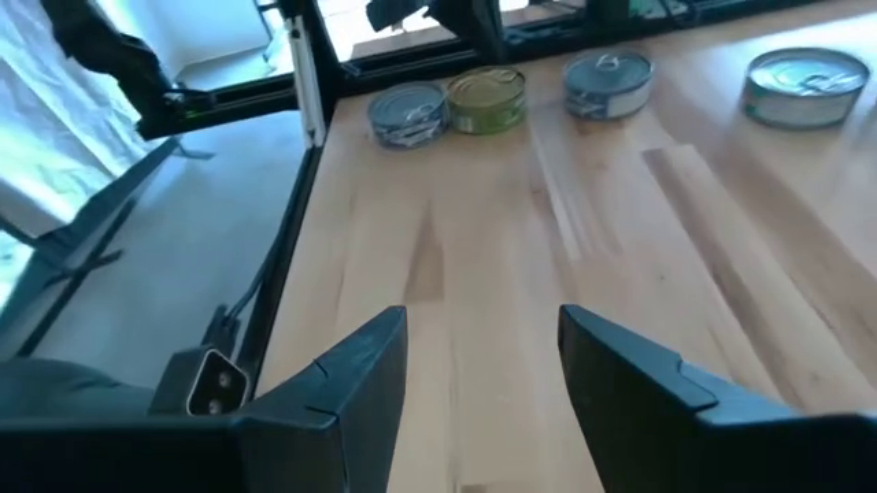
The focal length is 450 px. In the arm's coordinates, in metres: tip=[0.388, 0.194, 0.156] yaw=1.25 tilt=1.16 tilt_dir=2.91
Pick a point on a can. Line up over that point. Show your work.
Can: pixel (805, 81)
Where the gripper would land: below the image
Error right in the image ≈ 0.267 m
Error up in the image ≈ 0.299 m
Image right, in the arm's axes = (cos(yaw), sin(yaw)) = (cos(1.25), sin(1.25)) = (0.315, 0.949)
Image up, in the arm's axes = (-sin(yaw), cos(yaw)) = (-0.949, 0.315)
Move = error right · image right + error up · image up = 0.267 · (0.315, 0.949) + 0.299 · (-0.949, 0.315) = (-0.200, 0.348) m
Target = tip + move = (0.388, 0.194) + (-0.200, 0.348) = (0.188, 0.542) m
Length of the move = √((-0.200)² + 0.348²) = 0.401 m
Lined up before moving (within 0.02 m)? 0.401 ≥ 0.02, so no
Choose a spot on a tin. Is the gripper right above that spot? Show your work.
Tin: pixel (607, 76)
Where the gripper would land: below the image
Error right in the image ≈ 0.123 m
Error up in the image ≈ 0.366 m
Image right, in the arm's axes = (cos(yaw), sin(yaw)) = (cos(1.25), sin(1.25)) = (0.315, 0.949)
Image up, in the arm's axes = (-sin(yaw), cos(yaw)) = (-0.949, 0.315)
Move = error right · image right + error up · image up = 0.123 · (0.315, 0.949) + 0.366 · (-0.949, 0.315) = (-0.309, 0.232) m
Target = tip + move = (0.388, 0.194) + (-0.309, 0.232) = (0.079, 0.426) m
Length of the move = √((-0.309)² + 0.232²) = 0.386 m
Lined up (within 0.02 m)? 0.386 ≥ 0.02, so no
